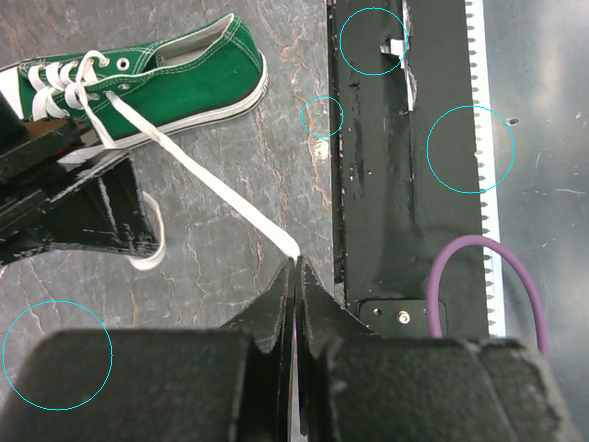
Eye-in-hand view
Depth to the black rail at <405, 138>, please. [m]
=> roughly 0.308 m
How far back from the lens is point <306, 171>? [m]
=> roughly 0.317 m
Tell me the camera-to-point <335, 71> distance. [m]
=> roughly 0.320 m
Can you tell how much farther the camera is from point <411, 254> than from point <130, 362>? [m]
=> roughly 0.269 m
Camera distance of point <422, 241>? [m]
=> roughly 0.301 m
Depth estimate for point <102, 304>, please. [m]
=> roughly 0.327 m
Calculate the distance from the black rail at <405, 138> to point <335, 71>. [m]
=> roughly 0.087 m
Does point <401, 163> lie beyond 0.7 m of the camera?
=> no
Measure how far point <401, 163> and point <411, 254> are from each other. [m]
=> roughly 0.078 m
